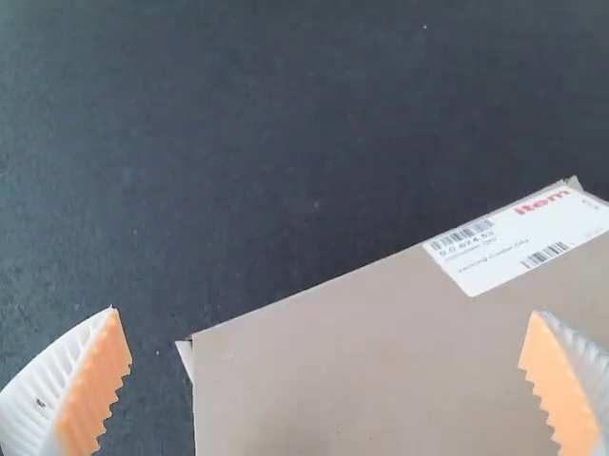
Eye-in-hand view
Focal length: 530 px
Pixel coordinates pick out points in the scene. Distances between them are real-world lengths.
The vector from the point at x=422, y=123 to the point at x=250, y=371 has a length of 190mm.
The vector from the point at x=517, y=146 to the point at x=187, y=365 has a length of 227mm.
The vector from the point at x=333, y=179 to the point at x=136, y=81 has a length of 152mm.
The distance between the lens and the point at x=333, y=179 is 295mm.
The point at x=136, y=81 sits 318mm from the camera.
The distance between the lens and the point at x=392, y=242 is 284mm.
Of the point at x=422, y=123 and the point at x=187, y=365, the one sitting further away is the point at x=422, y=123.
